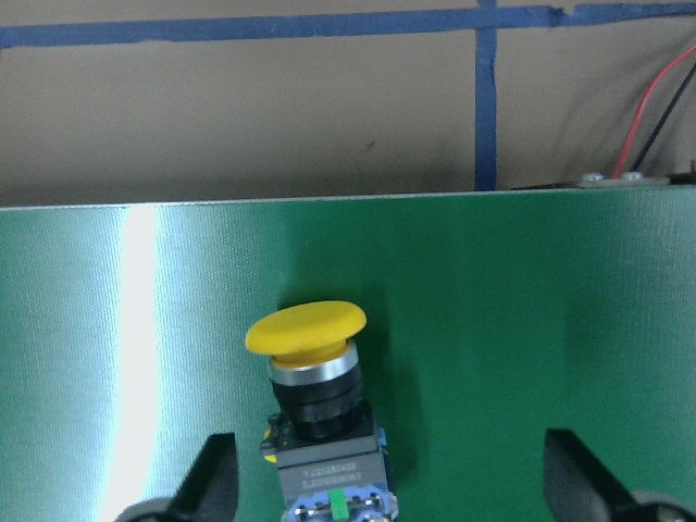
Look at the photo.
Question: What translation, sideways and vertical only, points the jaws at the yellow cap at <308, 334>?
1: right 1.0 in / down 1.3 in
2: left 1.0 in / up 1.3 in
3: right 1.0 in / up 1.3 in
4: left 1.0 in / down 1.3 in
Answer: 2: left 1.0 in / up 1.3 in

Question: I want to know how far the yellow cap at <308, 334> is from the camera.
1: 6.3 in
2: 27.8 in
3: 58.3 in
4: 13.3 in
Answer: 1: 6.3 in

